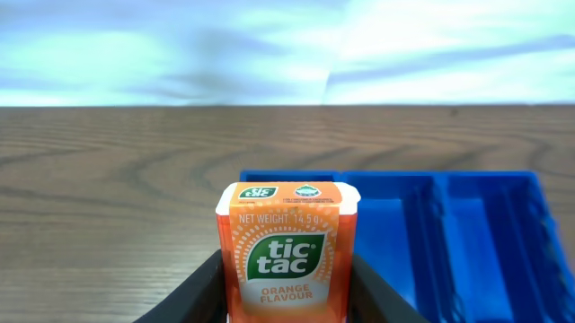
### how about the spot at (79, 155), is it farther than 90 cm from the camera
no

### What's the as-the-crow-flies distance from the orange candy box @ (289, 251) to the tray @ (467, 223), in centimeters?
35.2 cm

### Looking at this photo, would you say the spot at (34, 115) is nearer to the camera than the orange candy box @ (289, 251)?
no

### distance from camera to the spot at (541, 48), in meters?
0.310 m

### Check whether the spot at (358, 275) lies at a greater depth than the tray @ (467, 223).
no

